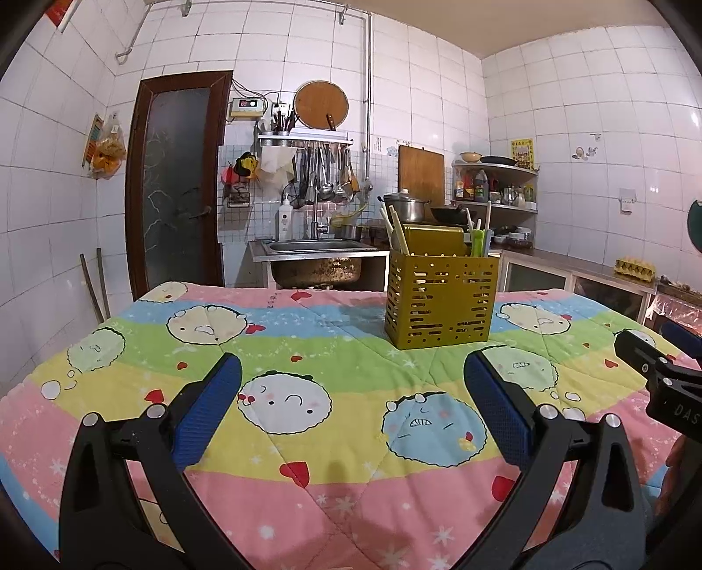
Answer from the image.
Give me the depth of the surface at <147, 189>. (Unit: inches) Approximately 48.9 in.
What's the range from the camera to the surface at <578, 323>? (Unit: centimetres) It's about 38.2 cm away.
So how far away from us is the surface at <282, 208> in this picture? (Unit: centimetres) It's about 153.4 cm away.
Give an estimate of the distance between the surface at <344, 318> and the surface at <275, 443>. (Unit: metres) Around 0.267 m, point to point.
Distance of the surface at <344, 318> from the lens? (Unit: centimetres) Maybe 43.8 cm.
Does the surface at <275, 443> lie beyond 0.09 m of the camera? yep
